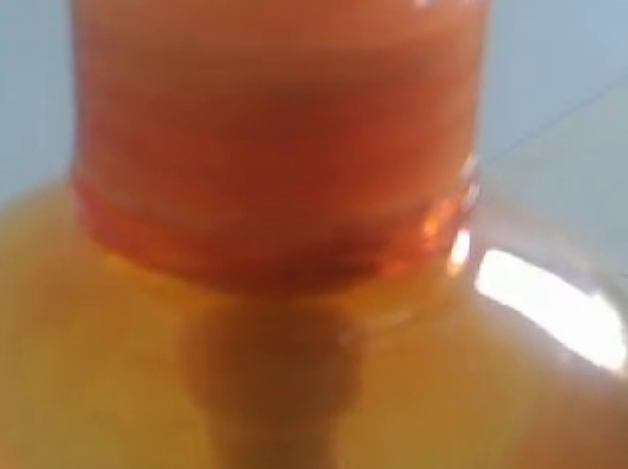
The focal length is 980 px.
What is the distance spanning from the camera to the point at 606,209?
77.3cm

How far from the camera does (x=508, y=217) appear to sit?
2.537 feet

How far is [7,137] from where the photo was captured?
1.576 feet

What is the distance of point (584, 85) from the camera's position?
3.056ft

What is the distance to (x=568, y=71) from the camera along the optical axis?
2.959 feet

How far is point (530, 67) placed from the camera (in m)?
0.853

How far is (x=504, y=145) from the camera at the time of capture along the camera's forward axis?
2.846ft

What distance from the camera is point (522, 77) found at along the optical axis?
0.849m

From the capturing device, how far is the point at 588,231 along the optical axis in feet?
2.454
